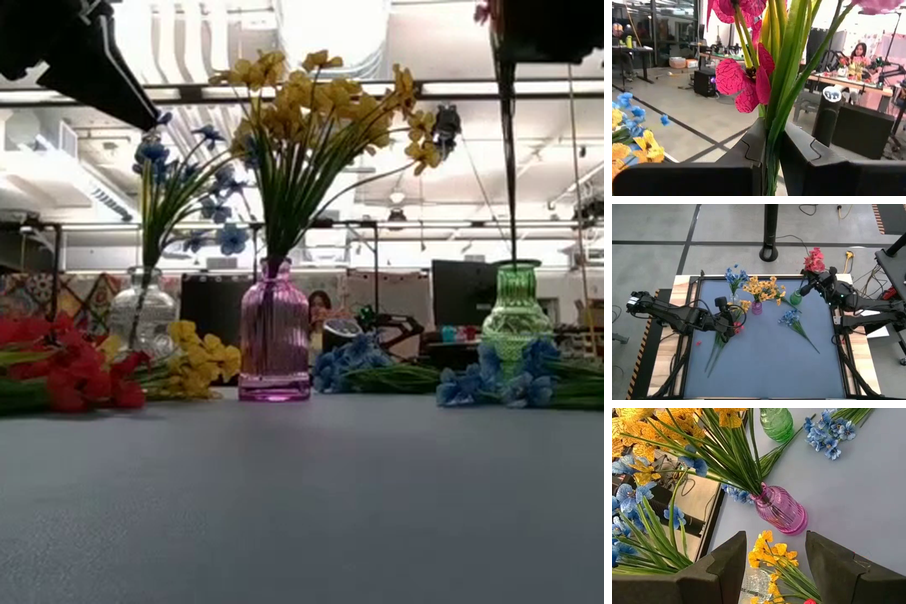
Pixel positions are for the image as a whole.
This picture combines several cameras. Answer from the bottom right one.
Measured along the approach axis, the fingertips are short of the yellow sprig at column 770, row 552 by 17 cm.
